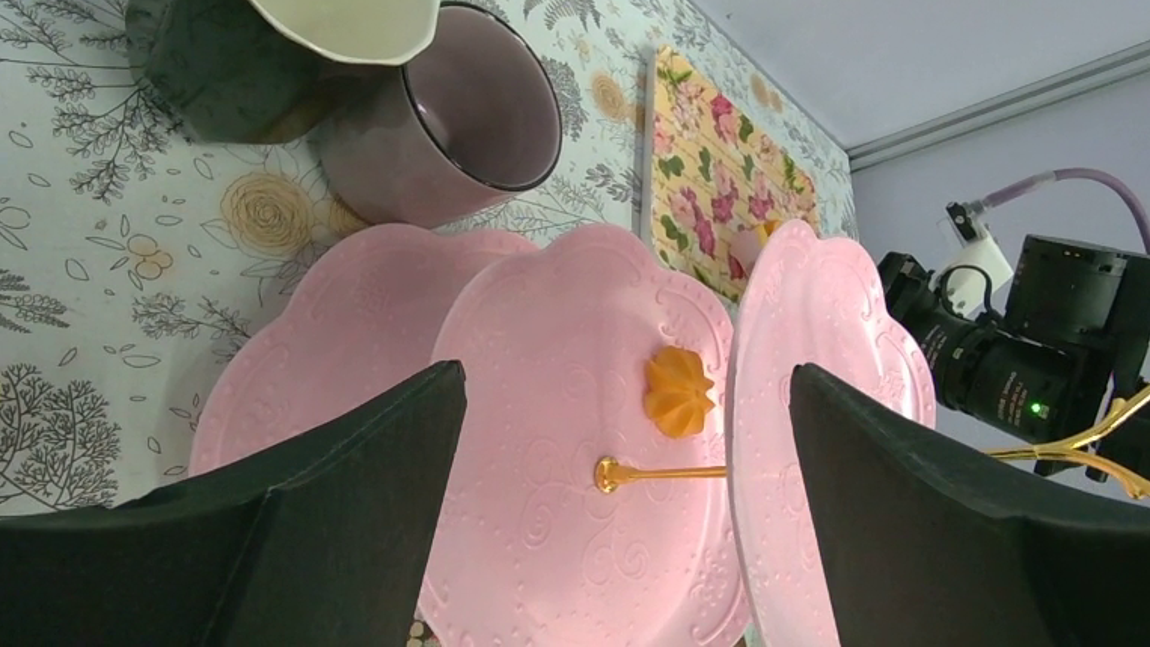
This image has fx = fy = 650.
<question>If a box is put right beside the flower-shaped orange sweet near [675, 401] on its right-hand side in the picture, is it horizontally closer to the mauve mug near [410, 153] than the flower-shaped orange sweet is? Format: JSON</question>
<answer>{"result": "no"}</answer>
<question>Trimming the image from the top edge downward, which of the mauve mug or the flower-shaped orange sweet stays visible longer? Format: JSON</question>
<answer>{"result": "the flower-shaped orange sweet"}</answer>
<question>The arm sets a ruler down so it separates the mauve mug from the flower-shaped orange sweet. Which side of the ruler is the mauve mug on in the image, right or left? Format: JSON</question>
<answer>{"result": "left"}</answer>
